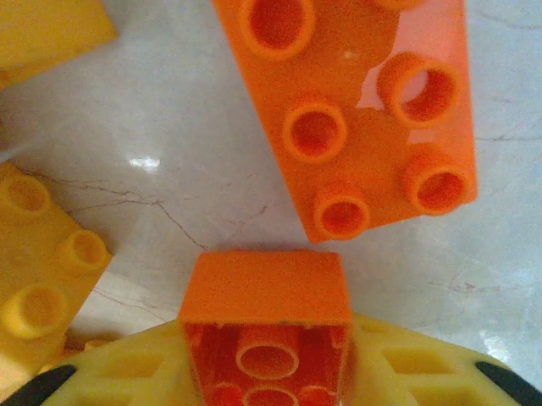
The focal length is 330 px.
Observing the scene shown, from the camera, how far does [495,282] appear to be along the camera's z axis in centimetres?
8.1

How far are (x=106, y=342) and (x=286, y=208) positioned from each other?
7.5cm

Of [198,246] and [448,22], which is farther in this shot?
[198,246]

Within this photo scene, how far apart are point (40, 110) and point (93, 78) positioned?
1.4 cm

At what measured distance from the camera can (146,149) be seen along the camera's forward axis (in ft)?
0.220

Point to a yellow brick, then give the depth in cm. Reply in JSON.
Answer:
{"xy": [43, 288], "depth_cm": 6.0}

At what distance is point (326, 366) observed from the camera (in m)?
0.077

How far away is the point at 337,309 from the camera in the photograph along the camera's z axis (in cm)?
6.4

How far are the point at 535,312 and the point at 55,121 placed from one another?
0.122 m

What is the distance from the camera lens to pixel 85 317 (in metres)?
0.097

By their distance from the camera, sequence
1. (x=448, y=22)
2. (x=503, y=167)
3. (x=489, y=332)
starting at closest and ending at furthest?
(x=448, y=22)
(x=503, y=167)
(x=489, y=332)

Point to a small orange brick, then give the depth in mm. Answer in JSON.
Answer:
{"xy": [265, 292], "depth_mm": 68}

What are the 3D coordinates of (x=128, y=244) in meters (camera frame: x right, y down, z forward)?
(-0.034, 0.010, 0.081)

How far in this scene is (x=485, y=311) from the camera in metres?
0.087

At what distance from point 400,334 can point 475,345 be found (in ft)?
0.126

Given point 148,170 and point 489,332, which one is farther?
point 489,332

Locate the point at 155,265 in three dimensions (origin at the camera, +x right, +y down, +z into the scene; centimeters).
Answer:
(-2.8, 1.6, 8.4)

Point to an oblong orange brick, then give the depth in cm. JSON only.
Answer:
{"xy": [356, 110], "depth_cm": 5.0}

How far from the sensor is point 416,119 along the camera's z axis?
49 millimetres

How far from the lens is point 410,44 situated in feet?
0.149
